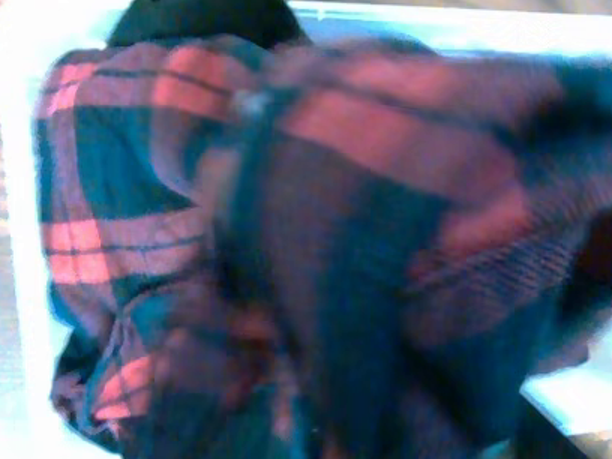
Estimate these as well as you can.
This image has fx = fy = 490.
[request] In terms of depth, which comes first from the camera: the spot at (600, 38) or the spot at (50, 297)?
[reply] the spot at (50, 297)
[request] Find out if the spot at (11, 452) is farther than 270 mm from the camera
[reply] yes
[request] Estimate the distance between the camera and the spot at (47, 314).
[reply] 249 mm
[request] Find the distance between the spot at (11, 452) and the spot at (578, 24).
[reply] 488 mm
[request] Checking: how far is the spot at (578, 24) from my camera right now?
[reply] 300 mm
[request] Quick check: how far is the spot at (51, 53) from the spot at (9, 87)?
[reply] 26 mm
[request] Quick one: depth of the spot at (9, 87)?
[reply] 255 mm
